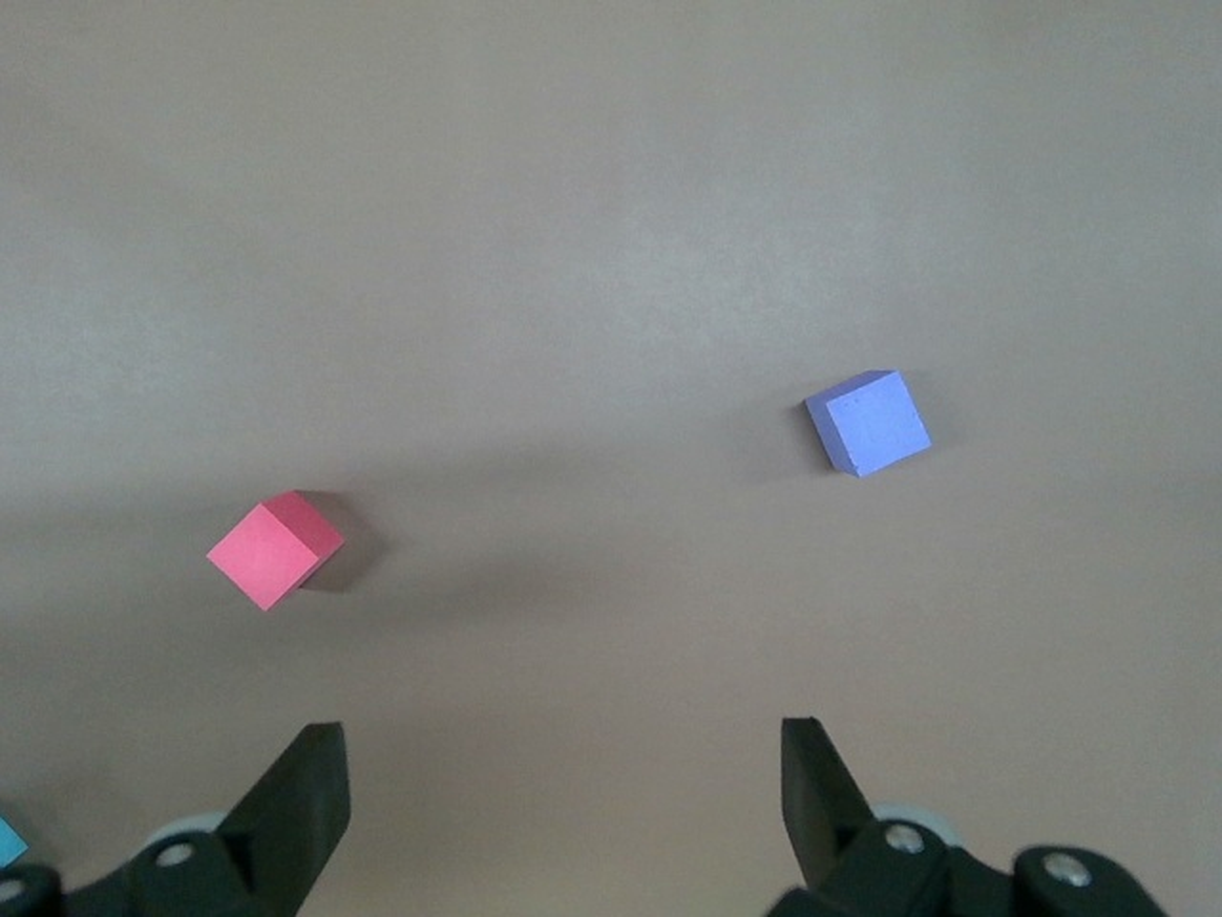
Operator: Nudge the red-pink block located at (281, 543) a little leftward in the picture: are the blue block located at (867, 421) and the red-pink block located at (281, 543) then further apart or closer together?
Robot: Further apart
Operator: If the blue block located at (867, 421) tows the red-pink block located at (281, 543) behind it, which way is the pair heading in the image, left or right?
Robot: Right
